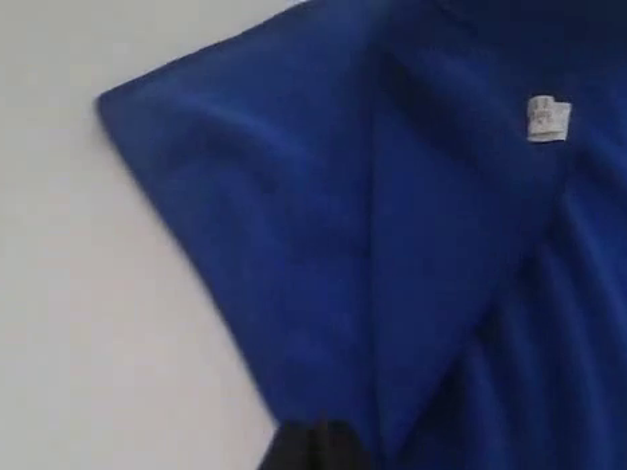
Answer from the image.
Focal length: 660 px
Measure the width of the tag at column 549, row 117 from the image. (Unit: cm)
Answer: 2.0 cm.
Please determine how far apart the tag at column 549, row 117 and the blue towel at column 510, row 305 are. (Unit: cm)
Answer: 10.4 cm.
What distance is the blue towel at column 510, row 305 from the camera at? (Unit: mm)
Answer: 286 mm.
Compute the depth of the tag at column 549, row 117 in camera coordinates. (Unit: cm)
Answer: 32.5 cm.
